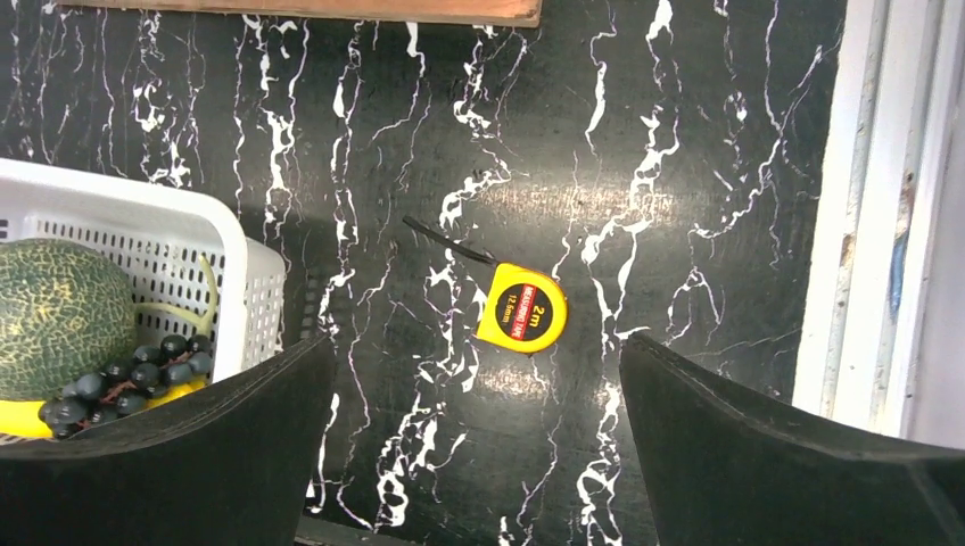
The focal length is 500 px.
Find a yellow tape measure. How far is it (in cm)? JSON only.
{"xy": [524, 313], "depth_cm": 34.0}
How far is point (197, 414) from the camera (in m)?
0.083
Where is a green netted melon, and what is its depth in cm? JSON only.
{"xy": [68, 329], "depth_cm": 33.6}
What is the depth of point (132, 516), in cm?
6.3
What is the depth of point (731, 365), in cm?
33.1
